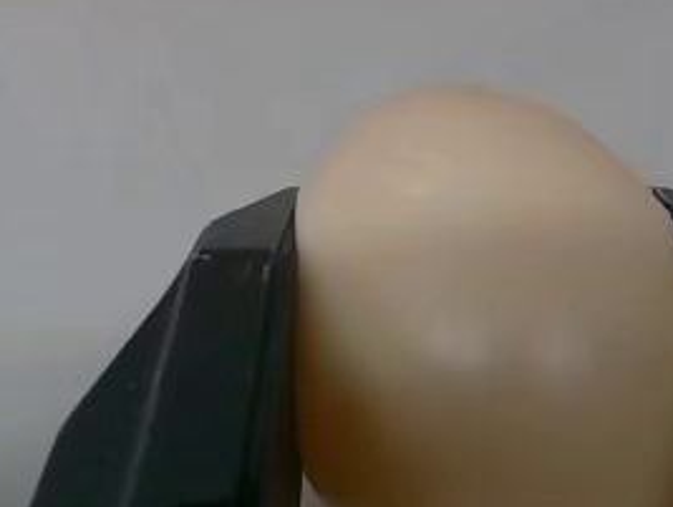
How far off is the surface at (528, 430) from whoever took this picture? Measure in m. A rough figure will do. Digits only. 0.08
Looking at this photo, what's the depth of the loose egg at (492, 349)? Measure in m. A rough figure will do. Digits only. 0.08
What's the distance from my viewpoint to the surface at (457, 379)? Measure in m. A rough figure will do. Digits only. 0.08
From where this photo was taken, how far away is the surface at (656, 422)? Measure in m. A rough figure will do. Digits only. 0.08
